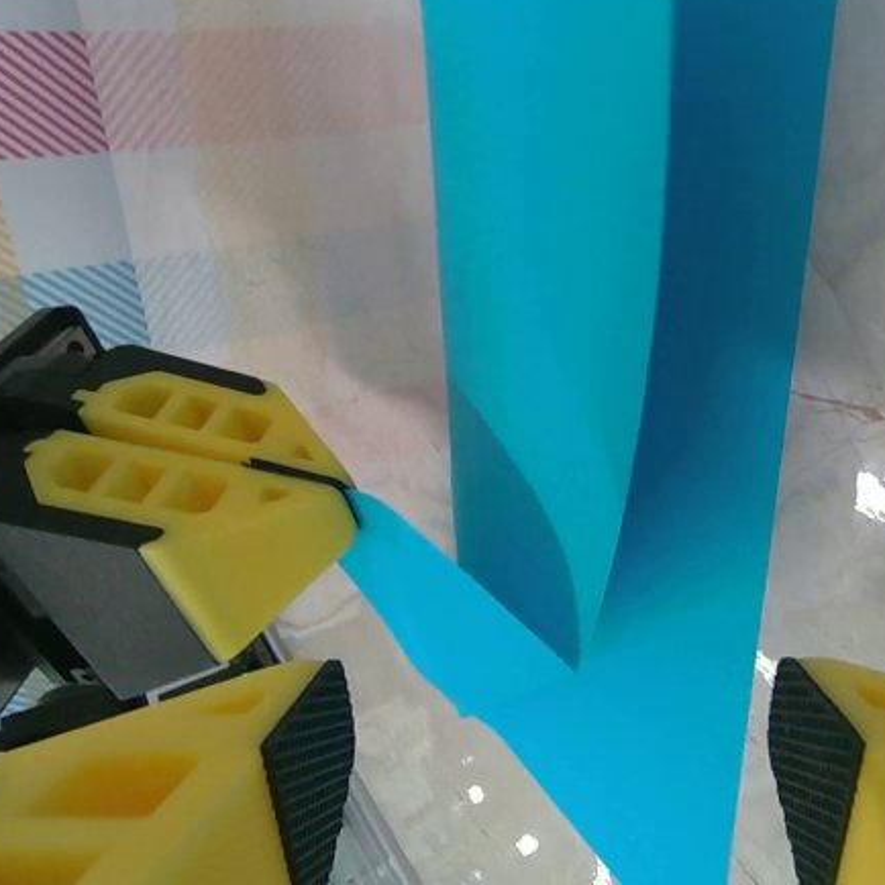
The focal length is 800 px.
> Sideways adjustment for the blue paper near x=627, y=58?
0.009 m to the right
> Up or down, in the image from the gripper's camera, to point the fingers at the blue paper near x=627, y=58?
up
